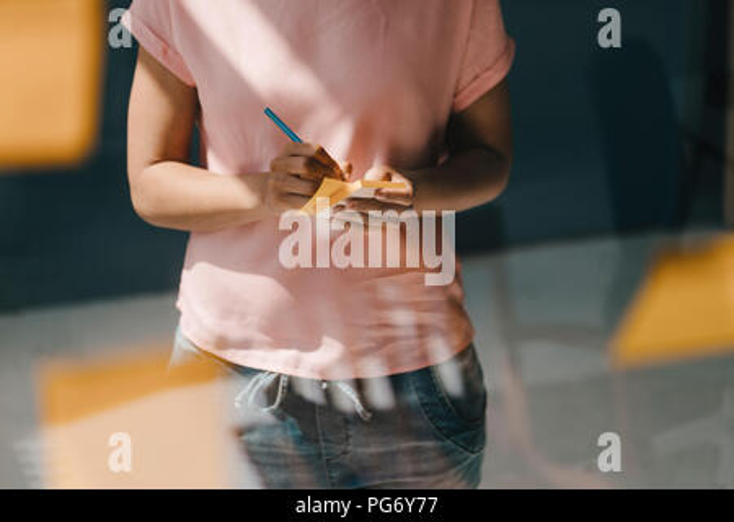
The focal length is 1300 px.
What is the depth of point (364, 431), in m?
1.36
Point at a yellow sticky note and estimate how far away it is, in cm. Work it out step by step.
Location: (346, 191)
Edges: (300, 209), (402, 183)
Span in the image = √((402 − 300)² + (209 − 183)²) = 105 px
Actual span ≈ 9.9 cm
Distance from the camera = focal length × actual span / span in the image = 1300 × 9.9 / 105 = 122.6 cm
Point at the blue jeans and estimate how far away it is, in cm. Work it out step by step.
Location: (361, 424)
Edges: (172, 362), (485, 431)
Span in the image = √((485 − 172)² + (431 − 362)²) = 321 px
Actual span ≈ 33.7 cm
Distance from the camera = focal length × actual span / span in the image = 1300 × 33.7 / 321 = 136.5 cm
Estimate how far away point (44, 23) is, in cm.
165.7
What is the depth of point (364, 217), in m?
1.30
